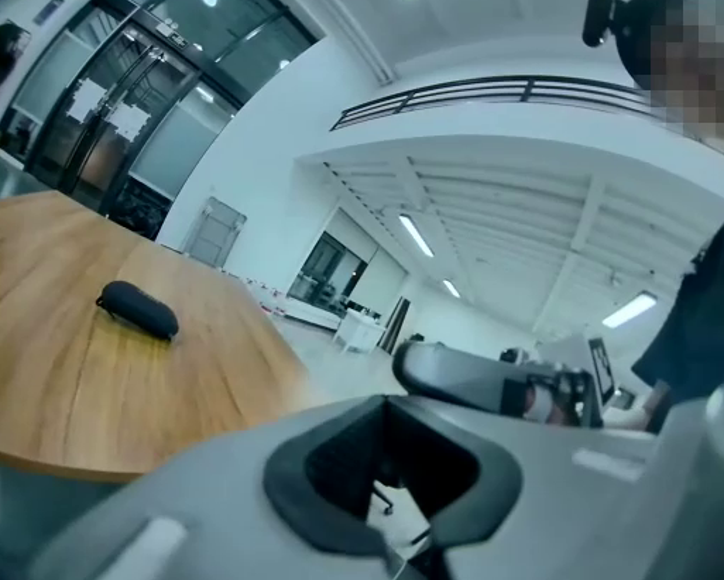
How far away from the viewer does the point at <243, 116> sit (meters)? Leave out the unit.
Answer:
2.228
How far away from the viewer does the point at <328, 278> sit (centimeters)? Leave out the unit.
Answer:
454.9
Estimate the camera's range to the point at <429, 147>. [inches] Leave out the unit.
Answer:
59.6
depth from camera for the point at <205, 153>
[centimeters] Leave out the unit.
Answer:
217.6
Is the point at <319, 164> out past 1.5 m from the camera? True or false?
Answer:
True.
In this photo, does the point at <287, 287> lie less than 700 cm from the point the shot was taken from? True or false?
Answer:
True.
